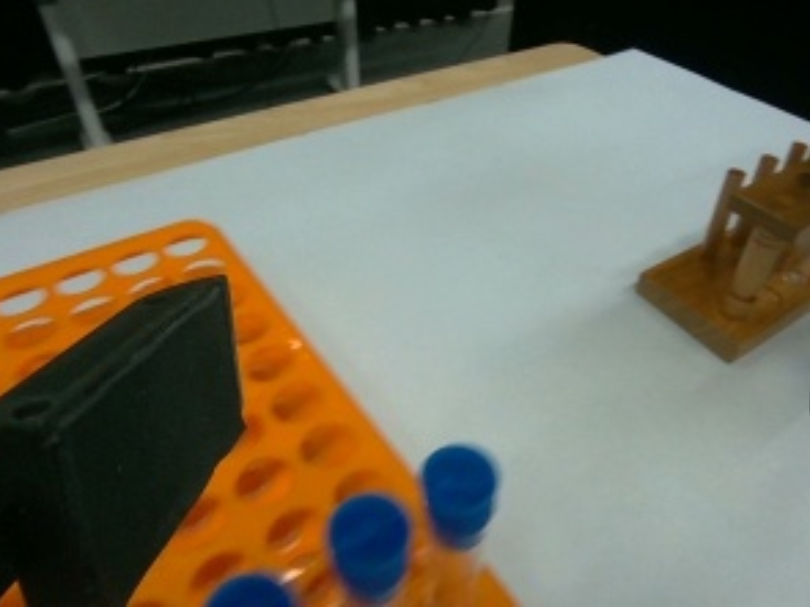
Q1. I'm trying to tell which is farther from the camera, the orange rack or the blue cap at 459,476.
A1. The orange rack

Q2. Okay, and how long is the blue cap at 459,476? No need to be exact.
A2. 20 millimeters

Q3. will need to grip the blue cap at 459,476, how wide is it
No need to be exact.
A3. 13 millimeters

